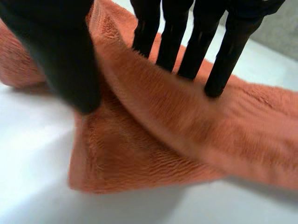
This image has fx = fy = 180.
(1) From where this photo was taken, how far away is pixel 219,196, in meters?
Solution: 0.130 m.
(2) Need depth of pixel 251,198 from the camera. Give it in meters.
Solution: 0.133 m.
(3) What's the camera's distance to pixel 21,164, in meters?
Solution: 0.125 m.
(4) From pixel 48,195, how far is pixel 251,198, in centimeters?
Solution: 14.0 cm.
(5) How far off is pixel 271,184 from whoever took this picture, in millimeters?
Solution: 137 mm.
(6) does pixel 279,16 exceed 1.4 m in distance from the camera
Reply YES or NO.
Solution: NO.
